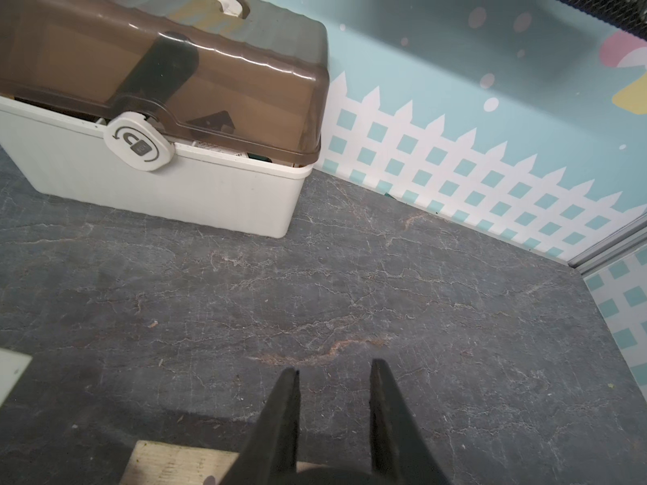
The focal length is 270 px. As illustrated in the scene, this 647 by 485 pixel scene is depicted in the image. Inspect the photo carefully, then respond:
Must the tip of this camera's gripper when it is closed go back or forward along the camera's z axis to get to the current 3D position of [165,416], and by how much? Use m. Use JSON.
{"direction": "forward", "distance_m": 0.160}

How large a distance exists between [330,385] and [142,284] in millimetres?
240

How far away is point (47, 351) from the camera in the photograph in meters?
0.258

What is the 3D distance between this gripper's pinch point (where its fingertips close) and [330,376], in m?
0.240

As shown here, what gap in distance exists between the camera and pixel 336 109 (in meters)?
0.480

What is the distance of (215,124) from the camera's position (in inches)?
10.41

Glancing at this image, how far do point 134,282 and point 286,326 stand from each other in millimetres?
178

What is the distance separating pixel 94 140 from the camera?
0.262m

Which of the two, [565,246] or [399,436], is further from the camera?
[565,246]

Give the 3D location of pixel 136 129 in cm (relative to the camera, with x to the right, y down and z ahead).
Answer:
(-16.3, -9.2, 23.7)

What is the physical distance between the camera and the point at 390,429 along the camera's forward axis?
0.226ft

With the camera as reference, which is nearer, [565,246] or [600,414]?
[600,414]

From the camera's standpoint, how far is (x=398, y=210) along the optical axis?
52.3 cm

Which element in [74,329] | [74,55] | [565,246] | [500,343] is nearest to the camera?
[74,55]

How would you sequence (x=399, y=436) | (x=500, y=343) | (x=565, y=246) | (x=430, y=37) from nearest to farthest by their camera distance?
(x=399, y=436) < (x=430, y=37) < (x=500, y=343) < (x=565, y=246)

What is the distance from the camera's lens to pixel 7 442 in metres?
0.221

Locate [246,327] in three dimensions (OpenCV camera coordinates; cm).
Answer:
(-9.0, 9.2, 32.1)

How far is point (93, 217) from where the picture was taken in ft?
1.127

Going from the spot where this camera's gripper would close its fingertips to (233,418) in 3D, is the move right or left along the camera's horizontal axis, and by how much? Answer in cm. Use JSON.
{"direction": "left", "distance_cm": 9.4}

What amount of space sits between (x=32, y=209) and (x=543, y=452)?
0.677m

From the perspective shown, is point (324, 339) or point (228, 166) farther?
point (324, 339)

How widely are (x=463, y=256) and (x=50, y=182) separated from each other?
2.015 ft

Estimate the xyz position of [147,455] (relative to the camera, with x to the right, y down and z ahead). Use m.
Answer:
(-0.131, 0.148, 0.208)

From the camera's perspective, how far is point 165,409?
0.849 ft

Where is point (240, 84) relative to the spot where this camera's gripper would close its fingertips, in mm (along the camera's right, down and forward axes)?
(-80, -180, 144)

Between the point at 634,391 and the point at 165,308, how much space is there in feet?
2.322

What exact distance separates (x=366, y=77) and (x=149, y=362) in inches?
18.28
